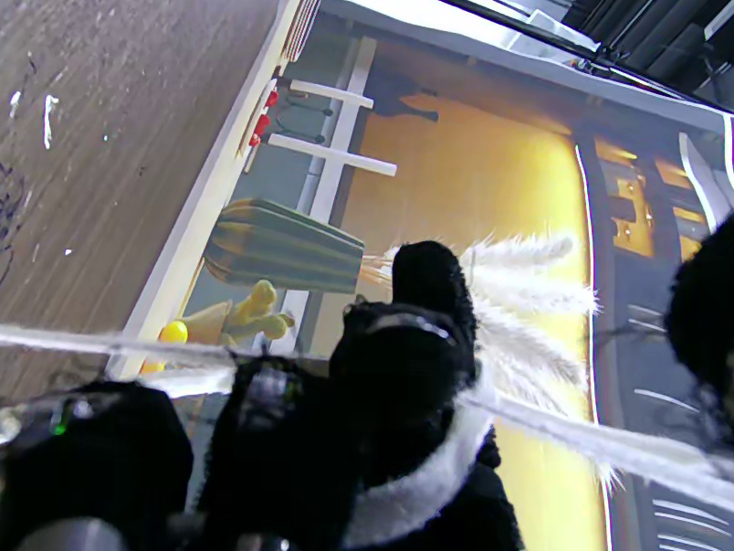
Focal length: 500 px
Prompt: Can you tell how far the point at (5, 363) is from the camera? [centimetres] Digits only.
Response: 26.9

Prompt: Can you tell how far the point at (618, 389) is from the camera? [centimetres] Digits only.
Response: 63.6

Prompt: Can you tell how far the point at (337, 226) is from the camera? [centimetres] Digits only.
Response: 65.6

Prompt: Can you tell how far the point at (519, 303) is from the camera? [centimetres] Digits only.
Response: 66.3

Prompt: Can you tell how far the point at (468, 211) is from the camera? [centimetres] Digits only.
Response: 72.2

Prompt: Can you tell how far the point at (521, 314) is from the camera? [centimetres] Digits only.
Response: 65.7

